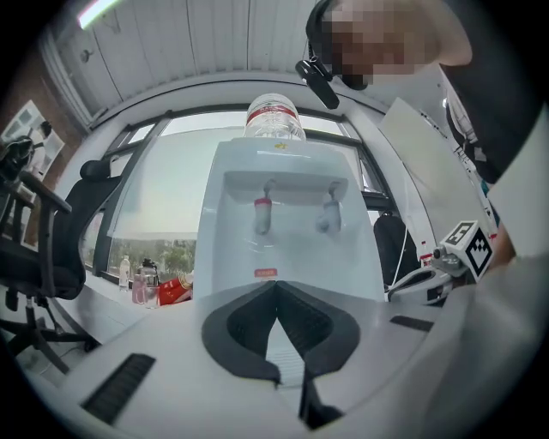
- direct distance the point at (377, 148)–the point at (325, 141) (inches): 23.4
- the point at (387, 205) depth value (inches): 37.5
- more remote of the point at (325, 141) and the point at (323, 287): point at (325, 141)
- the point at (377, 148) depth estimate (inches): 42.3
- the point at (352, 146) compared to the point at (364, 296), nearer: point at (364, 296)
